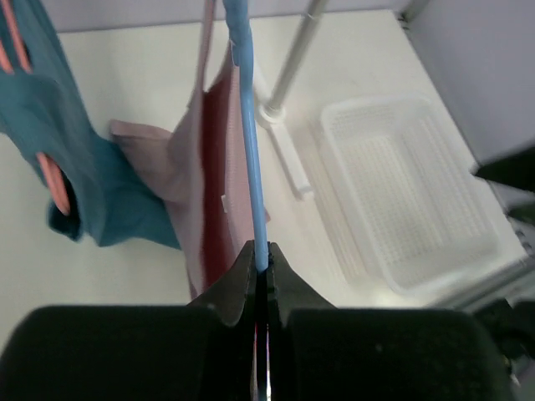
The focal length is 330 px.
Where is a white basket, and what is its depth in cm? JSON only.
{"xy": [422, 230], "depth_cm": 65.6}
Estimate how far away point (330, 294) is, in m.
0.57
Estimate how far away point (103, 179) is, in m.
0.50
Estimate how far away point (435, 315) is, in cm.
3.4
